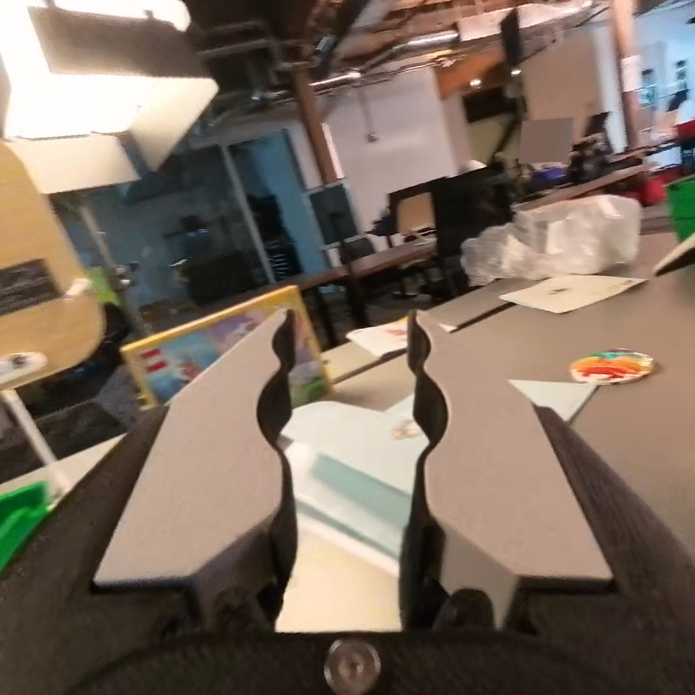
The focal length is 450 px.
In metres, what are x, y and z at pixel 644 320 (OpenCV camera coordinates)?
(0.323, -0.030, 0.481)

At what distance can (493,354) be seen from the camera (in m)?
0.52

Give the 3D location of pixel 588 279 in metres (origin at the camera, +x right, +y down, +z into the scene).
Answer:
(0.366, -0.103, 0.674)

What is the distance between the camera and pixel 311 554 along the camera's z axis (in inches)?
11.50

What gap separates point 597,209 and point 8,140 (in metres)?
0.83

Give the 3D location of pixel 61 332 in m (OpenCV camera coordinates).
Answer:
(-0.259, -0.013, 0.418)

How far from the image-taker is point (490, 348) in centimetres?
54.4

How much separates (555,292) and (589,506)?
67.7cm

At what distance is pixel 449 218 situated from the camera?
2.28 m

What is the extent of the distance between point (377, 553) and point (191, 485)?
22.7 cm

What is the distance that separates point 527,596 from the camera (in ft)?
0.20

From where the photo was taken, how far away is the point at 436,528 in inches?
2.74

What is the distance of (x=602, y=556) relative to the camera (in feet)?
0.21

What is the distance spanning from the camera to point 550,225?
0.73 metres

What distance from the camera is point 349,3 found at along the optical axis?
426.4cm
